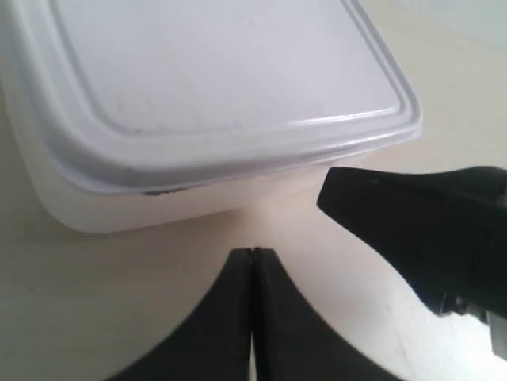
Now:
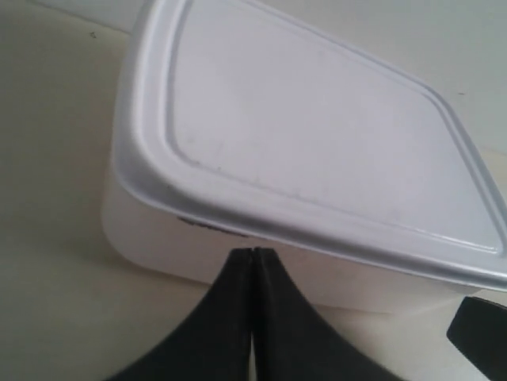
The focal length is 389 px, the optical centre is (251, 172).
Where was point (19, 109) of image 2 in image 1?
out of view
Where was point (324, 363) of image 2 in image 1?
on the gripper
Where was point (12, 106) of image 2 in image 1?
out of view
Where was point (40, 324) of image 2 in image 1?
out of view
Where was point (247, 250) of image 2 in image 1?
on the gripper
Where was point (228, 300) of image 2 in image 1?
on the gripper
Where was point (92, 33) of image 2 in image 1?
out of view
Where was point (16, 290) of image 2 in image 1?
out of view
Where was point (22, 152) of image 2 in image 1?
out of view
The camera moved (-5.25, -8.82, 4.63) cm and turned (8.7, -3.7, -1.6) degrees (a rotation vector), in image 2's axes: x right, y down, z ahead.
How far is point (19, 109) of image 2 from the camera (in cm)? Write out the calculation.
Same point in image 1: out of view, so can't triangulate
Depth by eye ≈ 16.6 cm
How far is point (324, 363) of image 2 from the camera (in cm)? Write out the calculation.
Same point in image 1: it moves with the camera, so can't triangulate
Depth by eye ≈ 6.3 cm
